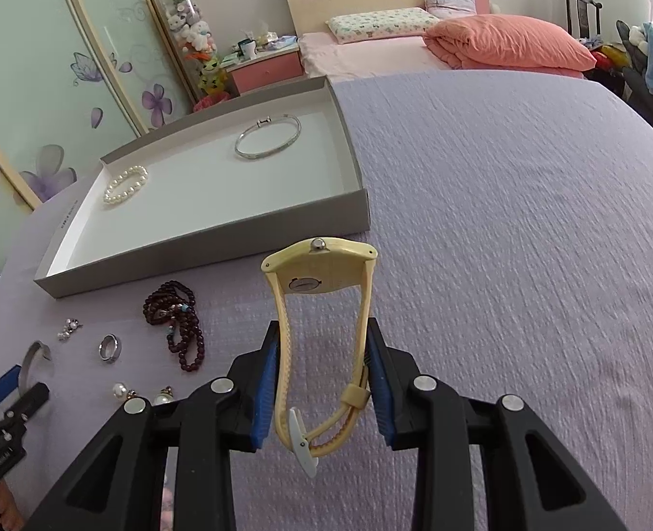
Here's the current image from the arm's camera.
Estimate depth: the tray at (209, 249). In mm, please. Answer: around 180 mm
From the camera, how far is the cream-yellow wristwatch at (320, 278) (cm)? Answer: around 12.5 cm
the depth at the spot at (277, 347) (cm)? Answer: around 10.1 cm
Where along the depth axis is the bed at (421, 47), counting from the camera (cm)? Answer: around 115.5 cm
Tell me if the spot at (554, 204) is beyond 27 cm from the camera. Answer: nope
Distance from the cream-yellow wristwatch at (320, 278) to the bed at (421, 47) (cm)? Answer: around 159.2 cm
